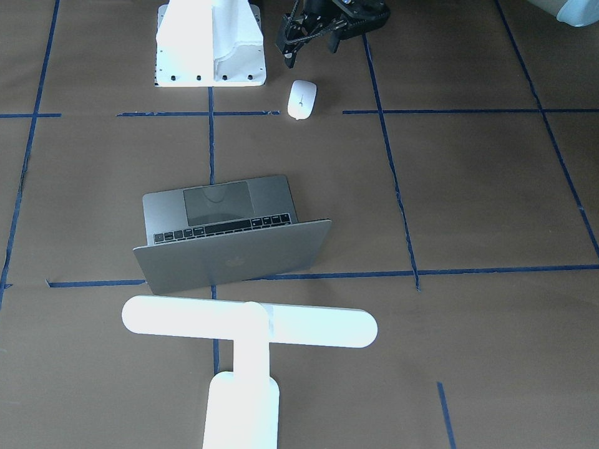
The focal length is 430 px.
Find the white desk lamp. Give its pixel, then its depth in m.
(242, 403), 0.423 m
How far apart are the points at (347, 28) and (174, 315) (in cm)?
45.2
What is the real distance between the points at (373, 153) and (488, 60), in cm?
45.2
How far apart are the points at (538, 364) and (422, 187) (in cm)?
40.1
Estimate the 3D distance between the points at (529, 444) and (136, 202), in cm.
84.4
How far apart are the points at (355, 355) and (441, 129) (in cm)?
57.8
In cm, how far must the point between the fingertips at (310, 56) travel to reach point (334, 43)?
4.7
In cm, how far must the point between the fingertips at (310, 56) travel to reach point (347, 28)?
18.0
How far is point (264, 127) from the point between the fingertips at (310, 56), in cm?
23.8
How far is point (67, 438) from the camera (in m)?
0.713
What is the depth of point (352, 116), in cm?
101.5
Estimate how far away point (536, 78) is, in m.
1.084
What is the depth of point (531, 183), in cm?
96.5
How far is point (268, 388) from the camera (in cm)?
42.8
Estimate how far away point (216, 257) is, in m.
0.697
